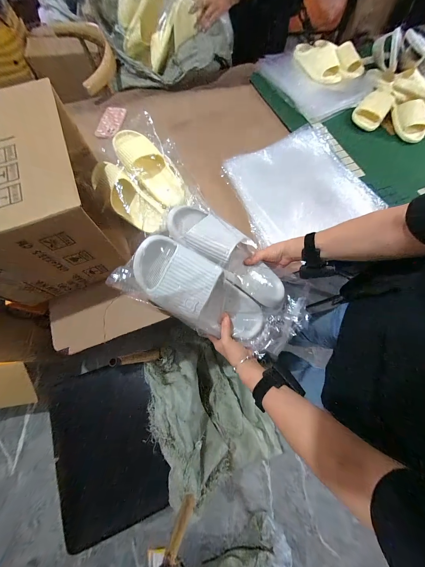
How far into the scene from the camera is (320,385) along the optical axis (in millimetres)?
644

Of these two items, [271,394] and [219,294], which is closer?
[271,394]

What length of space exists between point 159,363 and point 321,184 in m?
0.77

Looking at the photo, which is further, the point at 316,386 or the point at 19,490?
the point at 19,490

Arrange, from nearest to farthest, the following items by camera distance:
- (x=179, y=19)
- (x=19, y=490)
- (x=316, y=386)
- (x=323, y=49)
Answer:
(x=316, y=386) → (x=179, y=19) → (x=323, y=49) → (x=19, y=490)

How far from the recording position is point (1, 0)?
4.834ft

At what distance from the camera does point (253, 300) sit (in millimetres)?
422

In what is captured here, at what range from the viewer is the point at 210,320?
0.40m

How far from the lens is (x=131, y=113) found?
0.81 metres

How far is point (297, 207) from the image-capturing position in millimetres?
602

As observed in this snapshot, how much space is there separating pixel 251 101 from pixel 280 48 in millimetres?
553

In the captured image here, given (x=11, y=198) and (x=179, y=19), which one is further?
(x=179, y=19)

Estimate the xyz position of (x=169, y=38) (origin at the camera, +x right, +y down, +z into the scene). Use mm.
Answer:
(-174, -988, 827)

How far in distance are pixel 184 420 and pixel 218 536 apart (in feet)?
2.11

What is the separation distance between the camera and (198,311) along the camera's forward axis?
0.35 m

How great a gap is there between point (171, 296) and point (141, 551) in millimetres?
1364

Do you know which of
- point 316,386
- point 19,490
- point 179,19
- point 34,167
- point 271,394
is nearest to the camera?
point 271,394

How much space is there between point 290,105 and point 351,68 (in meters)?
0.28

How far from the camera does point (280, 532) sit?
0.88 metres

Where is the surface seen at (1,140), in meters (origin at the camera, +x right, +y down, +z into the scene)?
(-0.412, -0.280, 0.400)

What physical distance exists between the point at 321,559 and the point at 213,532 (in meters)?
0.49

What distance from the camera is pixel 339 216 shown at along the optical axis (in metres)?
0.58

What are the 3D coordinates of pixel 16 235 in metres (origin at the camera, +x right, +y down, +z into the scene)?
(-0.330, -0.080, 0.345)
